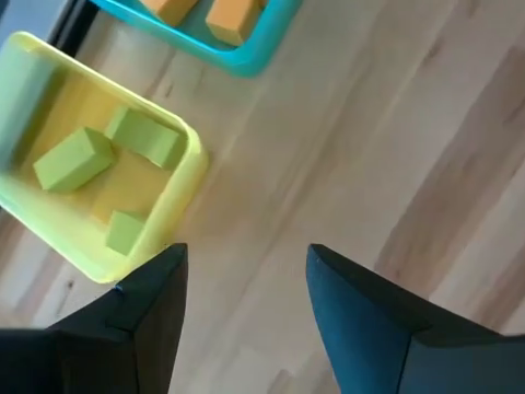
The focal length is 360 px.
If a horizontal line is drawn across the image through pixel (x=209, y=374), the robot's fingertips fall above it.
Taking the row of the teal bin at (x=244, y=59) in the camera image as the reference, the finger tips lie below it.
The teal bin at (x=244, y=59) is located 6.8 inches from the end effector's fingertips.
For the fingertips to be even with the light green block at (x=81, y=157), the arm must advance 7.5 inches.
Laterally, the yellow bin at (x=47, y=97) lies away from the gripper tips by 6.9 inches left.
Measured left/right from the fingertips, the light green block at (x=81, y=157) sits 5.0 inches left.
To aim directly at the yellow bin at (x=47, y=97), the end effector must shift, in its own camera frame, up.
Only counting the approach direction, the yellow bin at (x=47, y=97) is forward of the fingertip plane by 9.8 inches.
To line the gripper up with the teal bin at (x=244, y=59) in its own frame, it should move 0.2 inches right and 2.5 inches up.
